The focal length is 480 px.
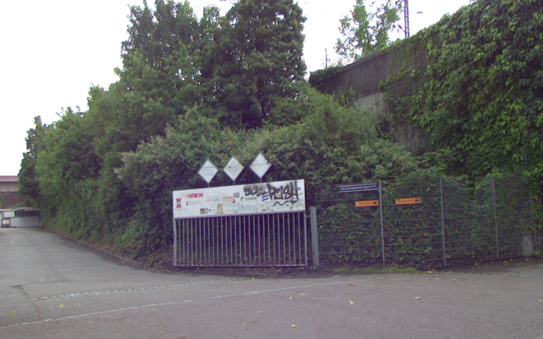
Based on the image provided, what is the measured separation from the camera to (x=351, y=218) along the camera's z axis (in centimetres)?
1314

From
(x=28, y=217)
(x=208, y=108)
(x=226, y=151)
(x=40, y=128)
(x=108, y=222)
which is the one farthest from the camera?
(x=28, y=217)

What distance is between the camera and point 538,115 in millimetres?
15063

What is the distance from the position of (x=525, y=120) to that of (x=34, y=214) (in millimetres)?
64175

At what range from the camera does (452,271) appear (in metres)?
11.9

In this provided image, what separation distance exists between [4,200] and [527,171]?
76572 millimetres

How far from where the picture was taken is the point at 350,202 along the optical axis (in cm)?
1382

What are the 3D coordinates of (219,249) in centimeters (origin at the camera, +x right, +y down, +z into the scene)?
(-167, 245, 1484)

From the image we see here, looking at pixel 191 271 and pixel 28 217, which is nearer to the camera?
pixel 191 271

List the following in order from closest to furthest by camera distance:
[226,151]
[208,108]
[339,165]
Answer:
[339,165] < [226,151] < [208,108]

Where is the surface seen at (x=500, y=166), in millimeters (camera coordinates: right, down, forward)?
(6255, -40, 14281)

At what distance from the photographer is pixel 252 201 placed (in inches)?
560

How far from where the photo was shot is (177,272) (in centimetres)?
1426

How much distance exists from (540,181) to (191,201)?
1029 centimetres

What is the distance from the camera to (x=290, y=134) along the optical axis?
15.4m

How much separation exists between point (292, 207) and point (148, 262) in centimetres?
578

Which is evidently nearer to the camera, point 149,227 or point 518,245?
point 518,245

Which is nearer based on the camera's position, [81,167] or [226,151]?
[226,151]

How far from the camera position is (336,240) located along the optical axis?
1343 cm

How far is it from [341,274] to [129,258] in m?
8.75

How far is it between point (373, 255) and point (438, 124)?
23.3 ft

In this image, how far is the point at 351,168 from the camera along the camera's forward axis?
1381 centimetres

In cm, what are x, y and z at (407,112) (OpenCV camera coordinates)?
(510, -207, 1927)
